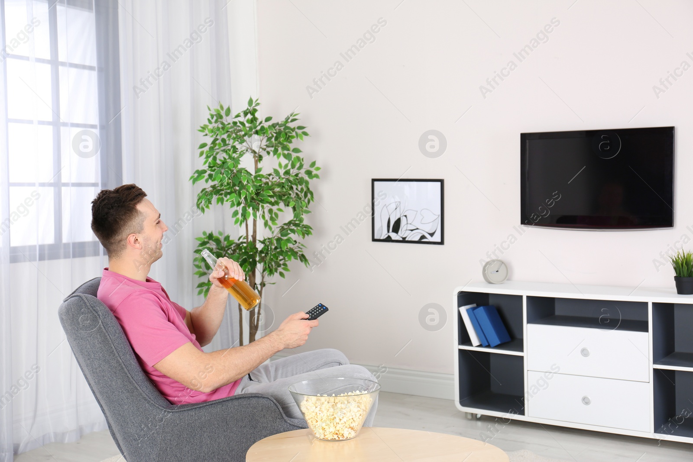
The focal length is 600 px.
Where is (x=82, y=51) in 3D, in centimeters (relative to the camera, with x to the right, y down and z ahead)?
(-131, -89, 297)

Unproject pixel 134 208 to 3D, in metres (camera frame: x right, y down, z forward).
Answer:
(-0.64, -0.07, 1.82)

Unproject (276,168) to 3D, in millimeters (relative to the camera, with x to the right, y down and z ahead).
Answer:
(-473, -422, 4023)

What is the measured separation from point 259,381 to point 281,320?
2.00m

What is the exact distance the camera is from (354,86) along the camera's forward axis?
3746 millimetres

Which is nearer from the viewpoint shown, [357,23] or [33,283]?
[33,283]

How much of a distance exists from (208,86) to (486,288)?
6.82ft

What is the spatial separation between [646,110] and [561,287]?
97 centimetres

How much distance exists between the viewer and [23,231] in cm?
275

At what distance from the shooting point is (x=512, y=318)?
3.30 metres

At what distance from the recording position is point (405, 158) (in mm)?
3582

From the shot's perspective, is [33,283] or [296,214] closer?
[33,283]

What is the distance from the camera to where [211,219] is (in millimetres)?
3725

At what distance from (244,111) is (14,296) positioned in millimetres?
1556

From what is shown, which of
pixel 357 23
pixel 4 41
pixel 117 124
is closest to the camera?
pixel 4 41

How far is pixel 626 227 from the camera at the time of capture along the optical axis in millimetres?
2947

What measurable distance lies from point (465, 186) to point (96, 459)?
2319 millimetres

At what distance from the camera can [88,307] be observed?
5.26ft

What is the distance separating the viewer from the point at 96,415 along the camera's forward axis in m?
3.04

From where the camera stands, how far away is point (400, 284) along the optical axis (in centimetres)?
364

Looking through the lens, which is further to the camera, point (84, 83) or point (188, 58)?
point (188, 58)

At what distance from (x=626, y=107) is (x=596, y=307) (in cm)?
101

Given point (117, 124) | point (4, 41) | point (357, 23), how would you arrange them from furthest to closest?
point (357, 23), point (117, 124), point (4, 41)
